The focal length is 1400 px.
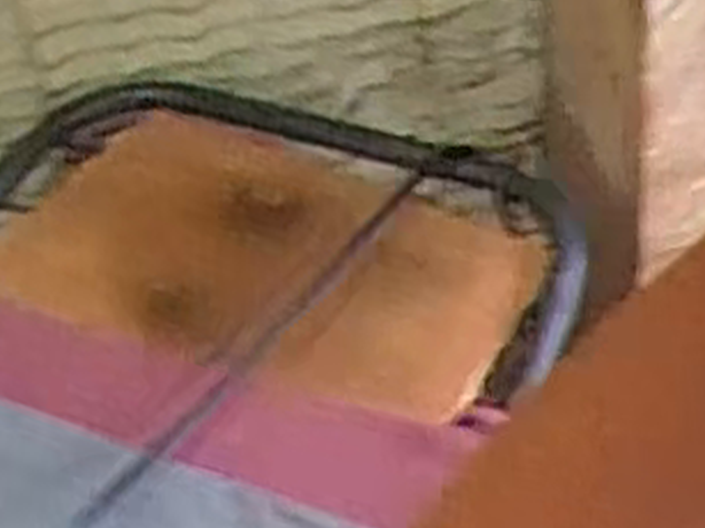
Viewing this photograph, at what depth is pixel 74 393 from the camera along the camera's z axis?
55.9 centimetres

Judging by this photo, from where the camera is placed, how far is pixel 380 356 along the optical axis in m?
0.61

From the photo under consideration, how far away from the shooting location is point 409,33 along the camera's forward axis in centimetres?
75.6

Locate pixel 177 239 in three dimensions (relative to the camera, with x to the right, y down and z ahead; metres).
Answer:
(-0.078, -0.011, 0.635)

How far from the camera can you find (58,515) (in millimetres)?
499

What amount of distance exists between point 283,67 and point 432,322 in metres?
0.20

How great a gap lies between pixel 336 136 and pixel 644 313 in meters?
0.39

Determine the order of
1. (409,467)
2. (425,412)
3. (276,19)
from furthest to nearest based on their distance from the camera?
(276,19), (425,412), (409,467)

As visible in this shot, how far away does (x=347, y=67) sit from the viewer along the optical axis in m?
0.76

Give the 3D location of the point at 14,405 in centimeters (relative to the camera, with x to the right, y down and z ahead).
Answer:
(-12.9, 5.4, 54.8)

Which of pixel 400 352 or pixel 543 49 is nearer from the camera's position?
pixel 400 352

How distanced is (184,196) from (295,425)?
0.15 meters

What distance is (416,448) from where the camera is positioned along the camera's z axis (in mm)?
525

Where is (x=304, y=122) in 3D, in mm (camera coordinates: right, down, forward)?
(-24, -71, 709)

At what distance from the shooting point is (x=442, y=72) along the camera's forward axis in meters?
0.77

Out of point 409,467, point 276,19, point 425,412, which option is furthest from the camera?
point 276,19

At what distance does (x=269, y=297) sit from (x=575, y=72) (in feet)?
0.69

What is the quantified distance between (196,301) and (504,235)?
146 millimetres

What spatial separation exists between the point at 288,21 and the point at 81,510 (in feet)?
1.07

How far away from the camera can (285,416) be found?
0.55 meters

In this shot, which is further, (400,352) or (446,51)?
(446,51)

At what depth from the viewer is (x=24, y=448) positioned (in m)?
0.52

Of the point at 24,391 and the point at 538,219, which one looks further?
the point at 538,219
